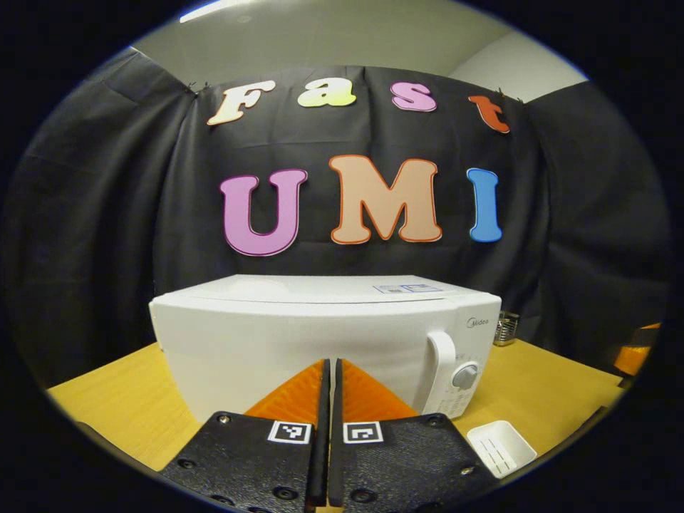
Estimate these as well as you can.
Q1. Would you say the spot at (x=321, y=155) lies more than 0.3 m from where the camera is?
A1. Yes

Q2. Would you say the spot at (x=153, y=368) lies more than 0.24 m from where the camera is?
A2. Yes

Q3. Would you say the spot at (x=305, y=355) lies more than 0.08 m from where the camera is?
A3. Yes

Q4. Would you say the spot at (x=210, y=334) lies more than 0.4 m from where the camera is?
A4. No

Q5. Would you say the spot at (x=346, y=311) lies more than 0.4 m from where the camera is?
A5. No

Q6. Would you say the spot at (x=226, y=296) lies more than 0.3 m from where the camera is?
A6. No

